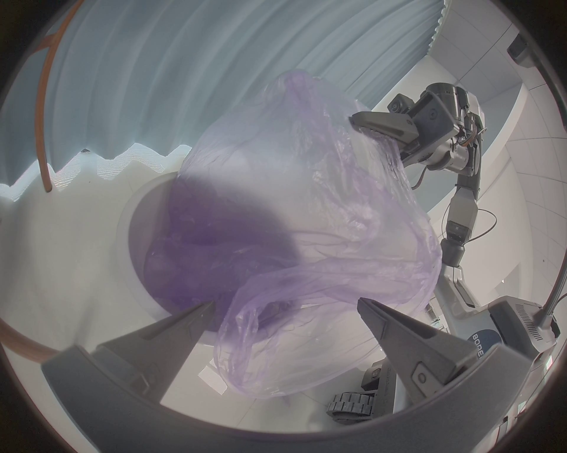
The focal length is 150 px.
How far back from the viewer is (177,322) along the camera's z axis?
4.7cm

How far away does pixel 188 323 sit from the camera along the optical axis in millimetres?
52

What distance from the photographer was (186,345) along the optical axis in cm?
5.1

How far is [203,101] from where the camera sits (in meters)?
0.41

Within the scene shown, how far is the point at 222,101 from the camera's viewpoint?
481mm

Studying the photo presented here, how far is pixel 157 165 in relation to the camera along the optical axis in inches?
19.46
